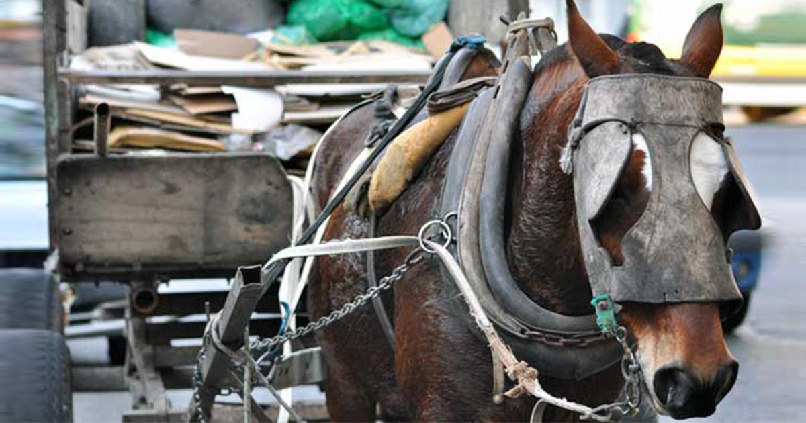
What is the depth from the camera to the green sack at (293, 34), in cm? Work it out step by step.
Edges: (271, 38), (315, 38)
Actual size parallel to the image plane ~ 20.7 cm
Apparent size = 315 - 271 = 44 px
Focal length ~ 2520 px
Depth = focal length * actual size / apparent size = 2520 * 20.7 / 44 = 1185.5 cm
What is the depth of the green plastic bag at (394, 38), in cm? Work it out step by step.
Edges: (358, 35), (424, 46)
Actual size parallel to the image plane ~ 30.9 cm
Apparent size = sqrt((424 - 358)**2 + (46 - 35)**2) = 67 px
Depth = focal length * actual size / apparent size = 2520 * 30.9 / 67 = 1162.2 cm
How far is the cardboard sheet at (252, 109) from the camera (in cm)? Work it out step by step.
Edges: (221, 86), (280, 123)
Actual size parallel to the image plane ~ 27.4 cm
Apparent size = sqrt((280 - 221)**2 + (123 - 86)**2) = 70 px
Depth = focal length * actual size / apparent size = 2520 * 27.4 / 70 = 986.4 cm
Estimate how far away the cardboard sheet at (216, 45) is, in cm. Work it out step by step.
Edges: (174, 40), (256, 49)
Actual size parallel to the image plane ~ 37.2 cm
Apparent size = sqrt((256 - 174)**2 + (49 - 40)**2) = 82 px
Depth = focal length * actual size / apparent size = 2520 * 37.2 / 82 = 1143.2 cm
